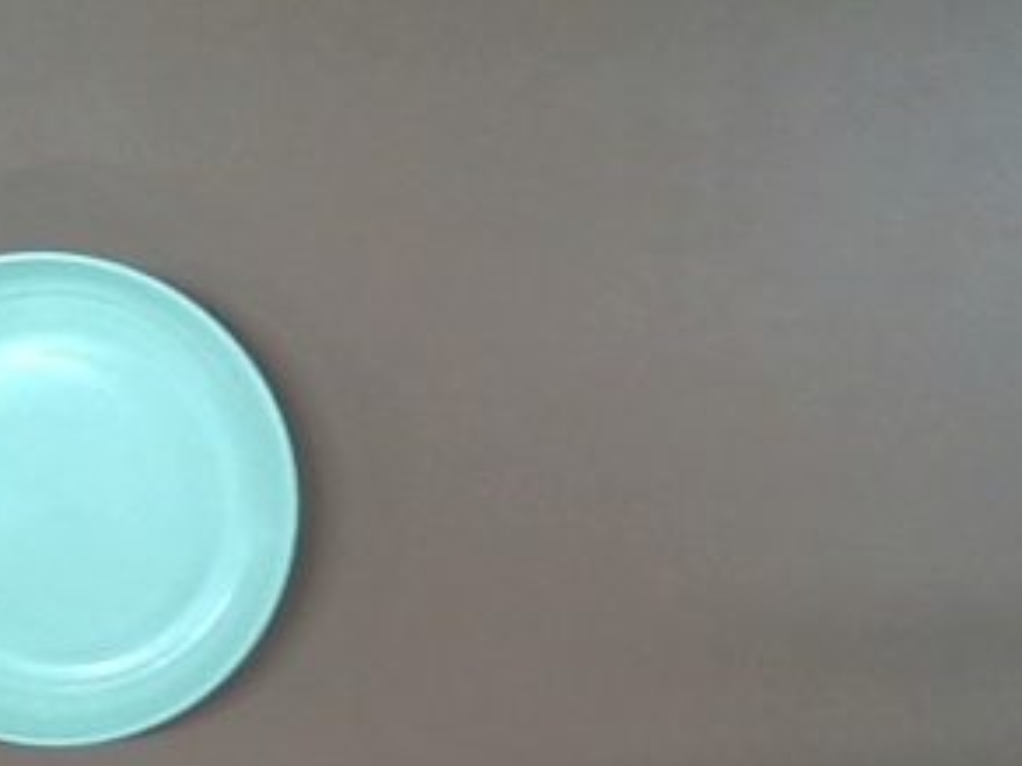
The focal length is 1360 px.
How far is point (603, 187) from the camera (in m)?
0.541
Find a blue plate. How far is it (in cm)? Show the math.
Position in the image: (47, 452)
Edges: (49, 253), (49, 743)
Apparent span = 743 - 253 = 490 px
Actual span ≈ 19.7 cm
Distance = focal length * actual span / apparent span = 1360 * 19.7 / 490 = 54.7 cm
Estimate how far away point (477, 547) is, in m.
0.564
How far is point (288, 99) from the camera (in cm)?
53.6
